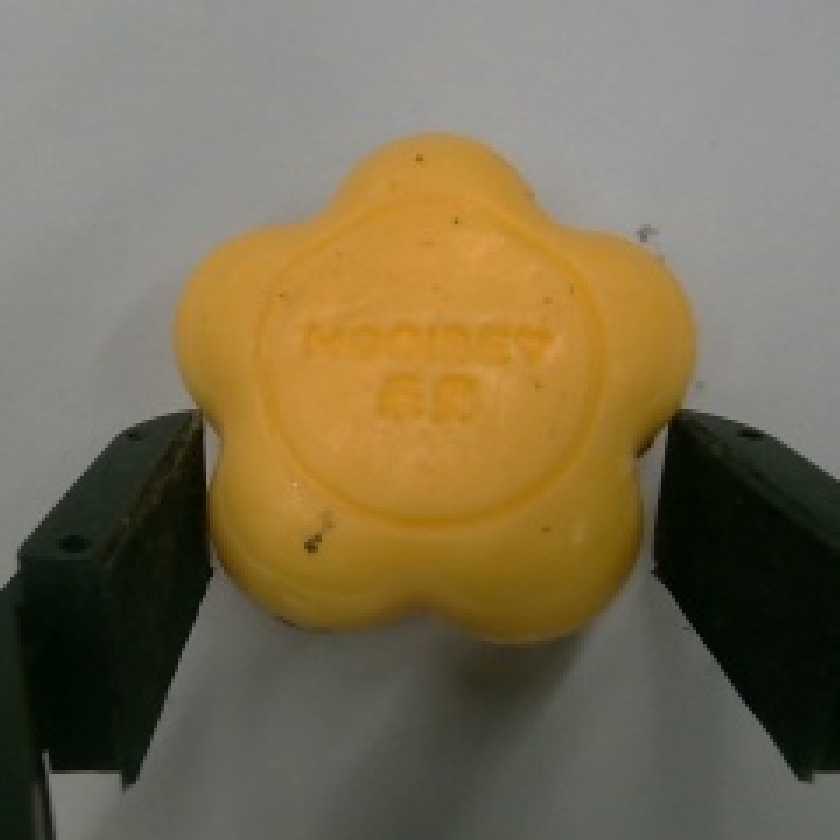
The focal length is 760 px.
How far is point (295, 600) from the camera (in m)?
0.085
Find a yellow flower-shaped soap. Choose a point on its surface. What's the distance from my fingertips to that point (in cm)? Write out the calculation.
Where the fingertips would meet: pixel (418, 470), depth ~ 11.4 cm
Yellow flower-shaped soap: pixel (439, 341), depth ~ 8.6 cm
Ahead = object depth - fingertip depth = 8.6 - 11.4 = -2.8 cm
Right of the fingertips ~ 0.0 cm
Down from the fingertips ~ -1.6 cm
Total distance = sqrt(ahead**2 + right**2 + down**2) = sqrt((-2.8)**2 + 0.0**2 + (-1.6)**2) = 3.2 cm
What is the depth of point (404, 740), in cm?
10.8
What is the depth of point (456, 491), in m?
0.082
